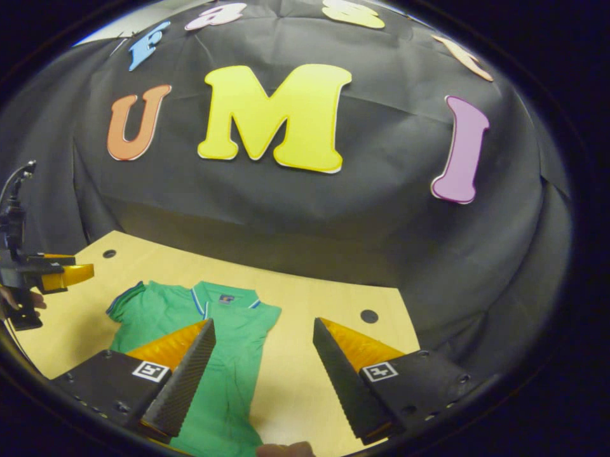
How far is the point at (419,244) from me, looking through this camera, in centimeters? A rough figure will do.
approx. 50 centimeters

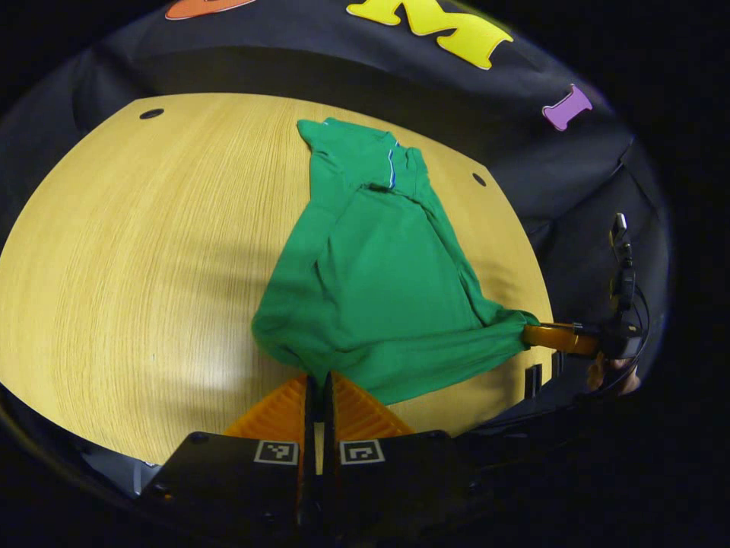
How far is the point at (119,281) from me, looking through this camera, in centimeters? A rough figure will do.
approx. 15 centimeters

